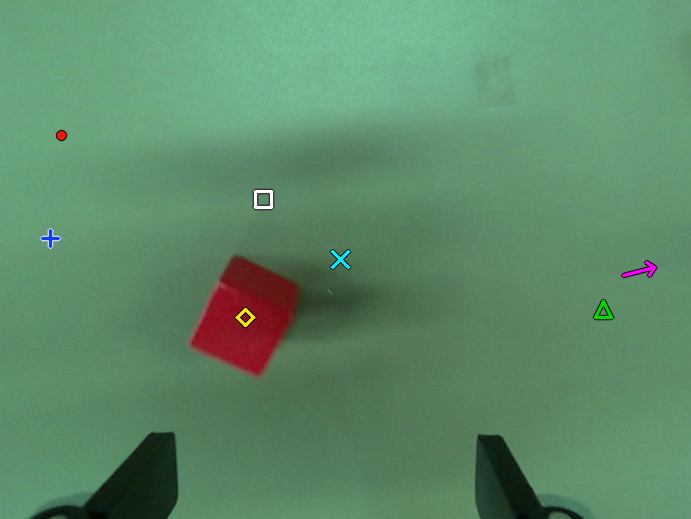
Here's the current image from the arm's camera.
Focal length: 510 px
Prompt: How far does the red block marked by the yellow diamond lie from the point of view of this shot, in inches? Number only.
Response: 12.1

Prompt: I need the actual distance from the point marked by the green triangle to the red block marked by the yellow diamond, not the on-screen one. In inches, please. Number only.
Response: 10.2

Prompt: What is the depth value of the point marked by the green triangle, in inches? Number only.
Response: 14.5

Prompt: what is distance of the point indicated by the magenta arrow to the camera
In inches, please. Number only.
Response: 14.1

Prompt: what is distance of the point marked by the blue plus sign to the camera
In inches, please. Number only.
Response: 13.5

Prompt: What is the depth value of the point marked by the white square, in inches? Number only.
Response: 13.3

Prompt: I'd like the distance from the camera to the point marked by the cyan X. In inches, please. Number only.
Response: 13.9

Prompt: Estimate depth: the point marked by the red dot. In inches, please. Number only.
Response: 12.7

